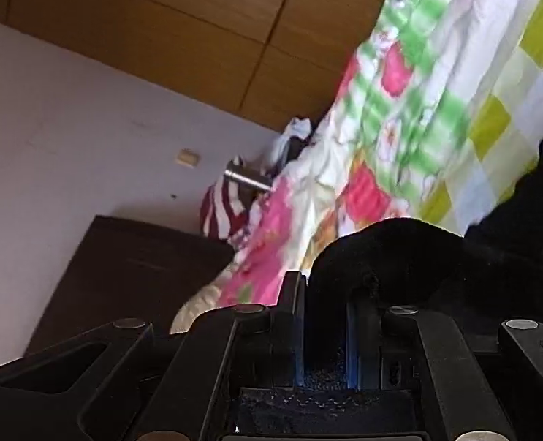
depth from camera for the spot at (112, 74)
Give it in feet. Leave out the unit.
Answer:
8.4
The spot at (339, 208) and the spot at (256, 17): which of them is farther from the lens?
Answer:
spot at (256, 17)
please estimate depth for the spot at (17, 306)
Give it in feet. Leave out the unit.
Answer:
5.2
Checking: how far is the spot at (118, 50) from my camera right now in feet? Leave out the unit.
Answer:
8.3
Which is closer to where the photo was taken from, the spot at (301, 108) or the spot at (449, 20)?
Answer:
spot at (449, 20)
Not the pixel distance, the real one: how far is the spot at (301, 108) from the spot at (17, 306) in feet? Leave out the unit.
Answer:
5.2
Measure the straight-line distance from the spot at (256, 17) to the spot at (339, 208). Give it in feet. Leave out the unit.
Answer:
5.7
